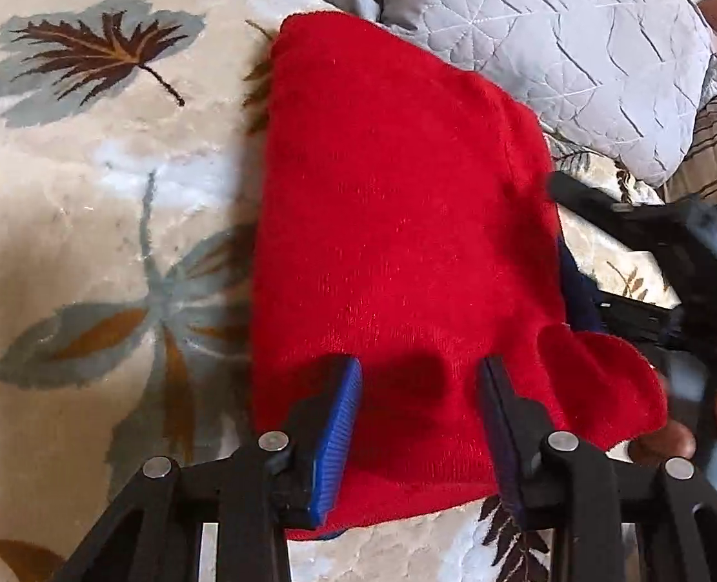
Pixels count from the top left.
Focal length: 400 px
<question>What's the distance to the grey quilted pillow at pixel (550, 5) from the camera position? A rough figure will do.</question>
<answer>27cm</answer>
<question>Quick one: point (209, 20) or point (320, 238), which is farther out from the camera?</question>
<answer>point (209, 20)</answer>
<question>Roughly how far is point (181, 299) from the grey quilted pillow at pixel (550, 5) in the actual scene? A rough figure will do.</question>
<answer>39cm</answer>
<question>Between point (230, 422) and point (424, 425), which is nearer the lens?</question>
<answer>point (424, 425)</answer>
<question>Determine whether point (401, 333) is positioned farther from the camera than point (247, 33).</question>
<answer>no</answer>
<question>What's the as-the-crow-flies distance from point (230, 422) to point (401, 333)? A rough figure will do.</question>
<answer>8cm</answer>
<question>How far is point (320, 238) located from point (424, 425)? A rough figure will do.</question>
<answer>7cm</answer>
